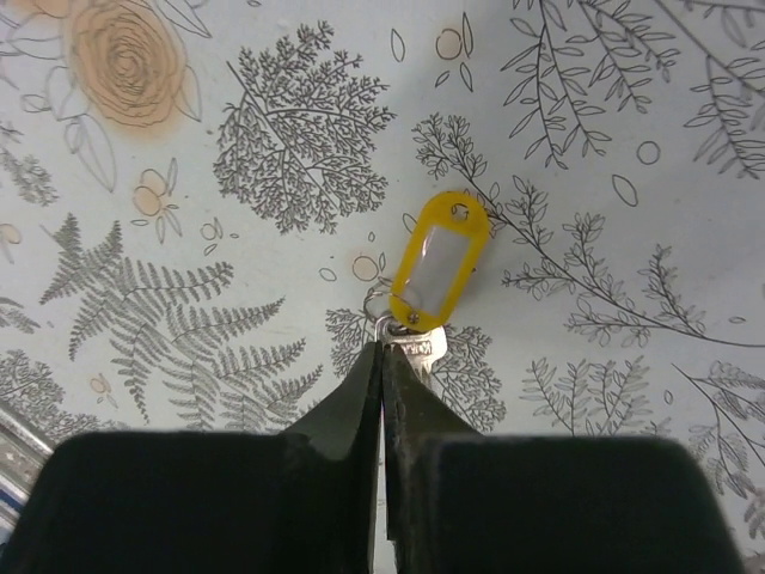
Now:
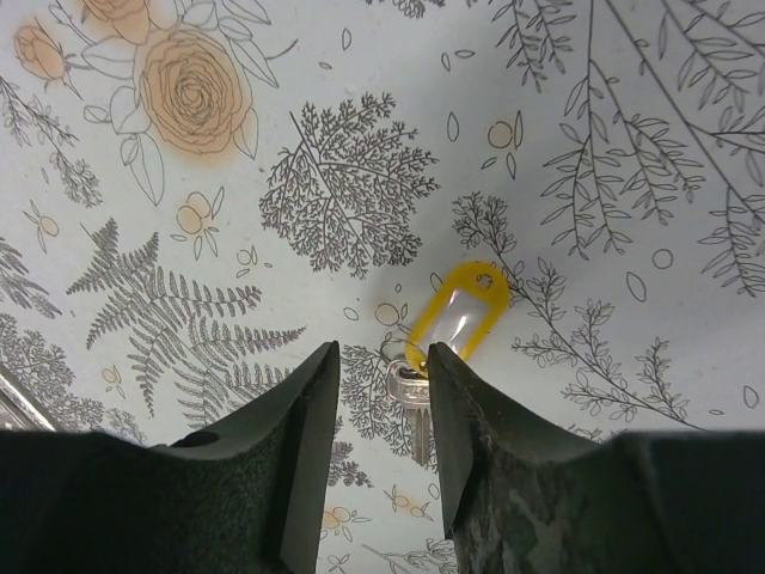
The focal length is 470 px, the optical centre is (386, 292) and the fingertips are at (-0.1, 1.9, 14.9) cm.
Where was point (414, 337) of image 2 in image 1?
[396, 288]
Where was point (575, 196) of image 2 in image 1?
[541, 99]
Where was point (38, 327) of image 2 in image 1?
[20, 345]
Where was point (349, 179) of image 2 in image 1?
[300, 125]
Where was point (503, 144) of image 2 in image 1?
[454, 54]
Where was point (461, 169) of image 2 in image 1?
[415, 91]
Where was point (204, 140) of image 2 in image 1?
[147, 110]
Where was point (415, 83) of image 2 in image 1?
[349, 3]
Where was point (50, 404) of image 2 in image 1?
[46, 426]
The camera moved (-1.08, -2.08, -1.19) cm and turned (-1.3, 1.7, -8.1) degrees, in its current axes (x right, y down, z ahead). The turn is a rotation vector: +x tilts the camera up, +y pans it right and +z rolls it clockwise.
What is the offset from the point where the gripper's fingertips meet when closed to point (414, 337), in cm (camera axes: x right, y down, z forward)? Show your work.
Same point in image 1: (396, 288)
Lens distortion: small
Corrected for the turn = (396, 288) rotated by (1.3, -1.7, 8.1) degrees = (383, 278)
Disparity in y = 278 - 337 = -59 px
Pixels from centre = 278 - 292 = -14 px
Depth = (focal length × move down - pixels from centre × move ahead) / disparity = (470 × (-2.08) - (-14) × (-1.19)) / (-59) = (-977.6 - 16.66) / (-59) = -994.26 / (-59) = 16.9 cm
Right of the camera = (x - centre x) × depth / focal length = (414 - 386) × 16.9 / 470 = 1.0 cm
Down from the camera = (y - centre y) × depth / focal length = (337 - 292) × 16.9 / 470 = 1.6 cm
From the fingertips = (right, down, depth) - fingertips = (1.0, 1.6, 16.9) - (-0.1, 1.9, 14.9) = (1.1, -0.3, 2.0) cm
Would the fingertips close on that exact spot? maybe
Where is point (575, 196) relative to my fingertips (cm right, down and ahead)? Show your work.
Same point in image 1: (541, 99)
Lens distortion: small
Corrected for the turn = (541, 99) rotated by (1.3, -1.7, 8.1) degrees = (553, 111)
Disparity in y = 111 - 196 = -85 px
Pixels from centre = 111 - 292 = -181 px
Depth = (focal length × move down - pixels from centre × move ahead) / disparity = (470 × (-2.08) - (-181) × (-1.19)) / (-85) = (-977.6 - 215.39) / (-85) = -1192.99 / (-85) = 14.0 cm
Right of the camera = (x - centre x) × depth / focal length = (575 - 386) × 14.0 / 470 = 5.6 cm
Down from the camera = (y - centre y) × depth / focal length = (196 - 292) × 14.0 / 470 = -2.9 cm
From the fingertips = (right, down, depth) - fingertips = (5.6, -2.9, 14.0) - (-0.1, 1.9, 14.9) = (5.7, -4.8, -0.9) cm
Would the fingertips close on that exact spot? no
